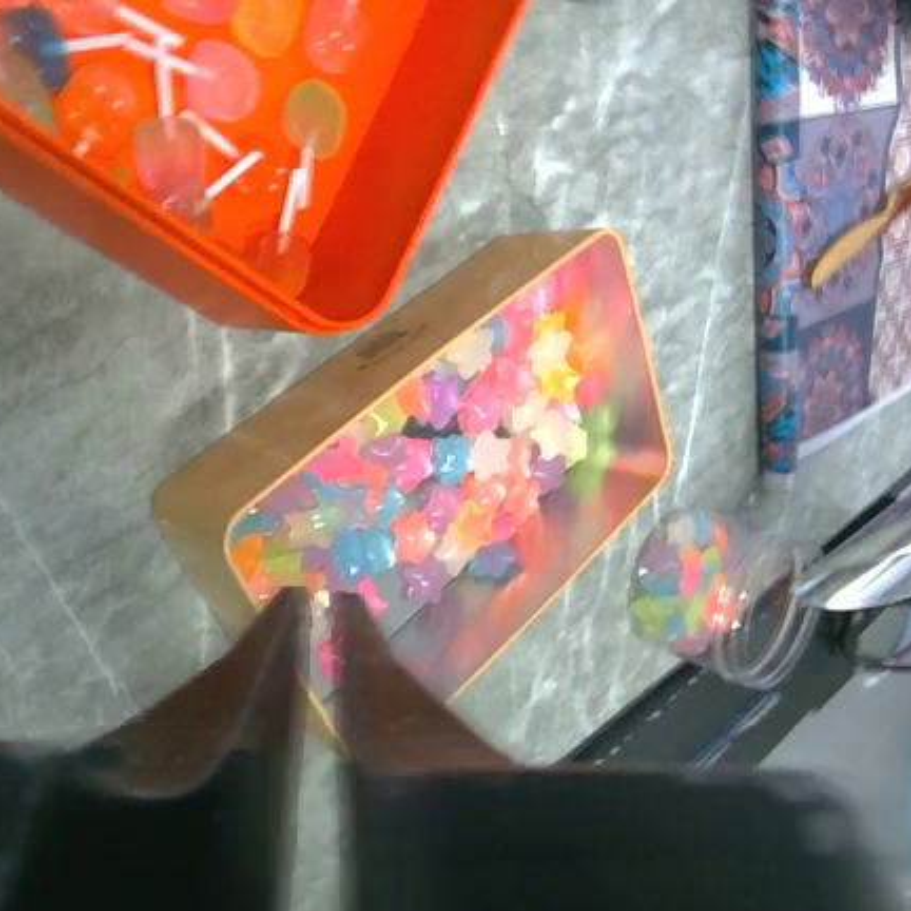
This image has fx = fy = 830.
Prompt: tool tip to the orange tray at (437, 57), distance please
Give it in inches.
Response: Approximately 7.9 inches.

Prompt: Should the end effector go left or right so it's aligned with the jar?
Response: Right.

Prompt: Is the gripper going to be short of the jar even after moving 3 inches in the direction it points? Write 1 for yes and 0 for no.
Response: 1

